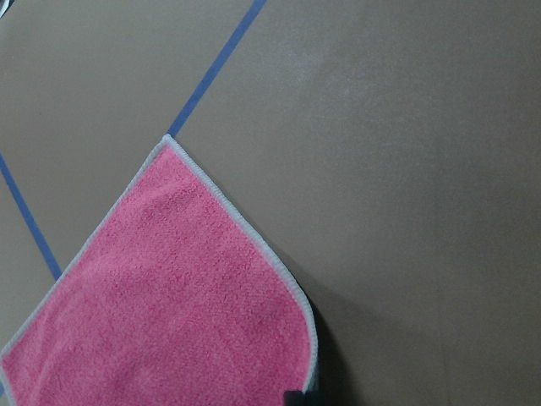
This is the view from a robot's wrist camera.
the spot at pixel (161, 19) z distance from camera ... 0.334 m
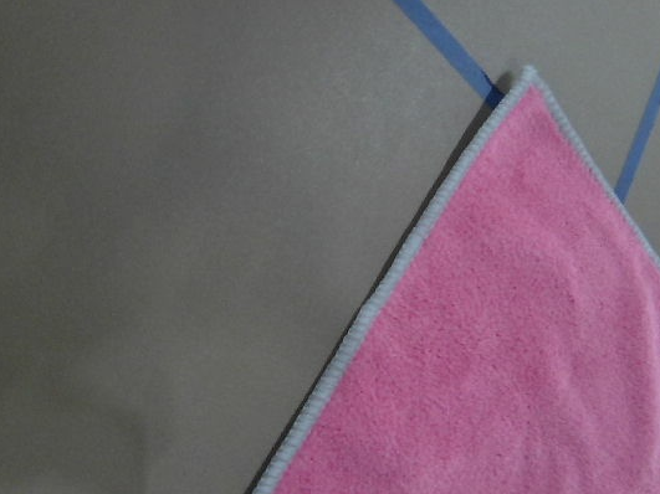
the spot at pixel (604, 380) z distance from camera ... 0.271 m
